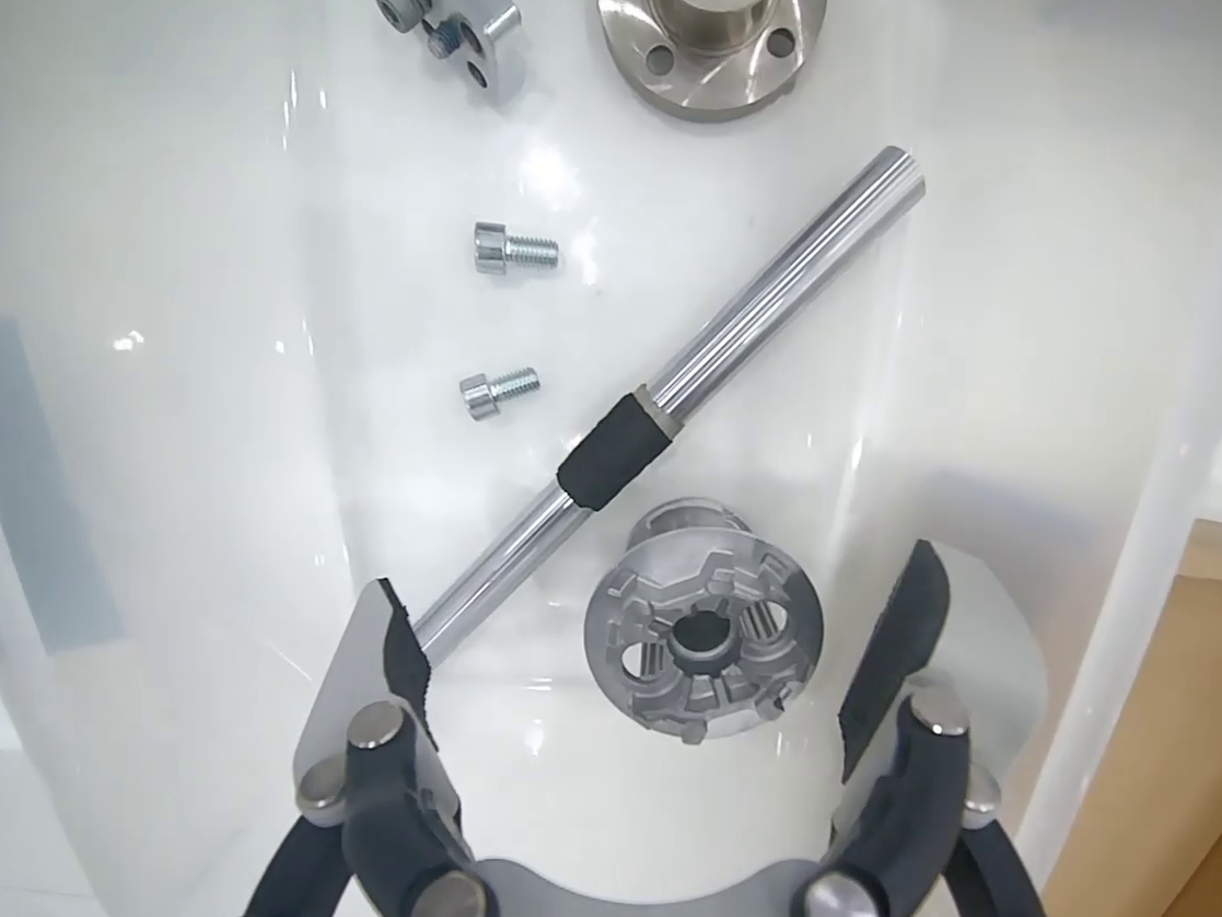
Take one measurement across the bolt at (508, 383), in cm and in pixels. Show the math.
Physical size: about 2.5 cm
Opposite edges: (465, 402), (537, 372)
Apparent size = sqrt((537 - 465)^2 + (402 - 372)^2) = 78 px
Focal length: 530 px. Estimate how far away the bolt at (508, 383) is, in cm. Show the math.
Depth = focal length * physical size / apparent size = 530 * 2.5 / 78 = 17.0 cm
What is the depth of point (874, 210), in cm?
14.7
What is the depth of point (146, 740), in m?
0.202
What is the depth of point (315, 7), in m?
0.129
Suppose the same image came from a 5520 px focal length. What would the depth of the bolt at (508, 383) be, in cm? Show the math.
Depth = focal length * physical size / apparent size = 5520 * 2.5 / 78 = 176.9 cm
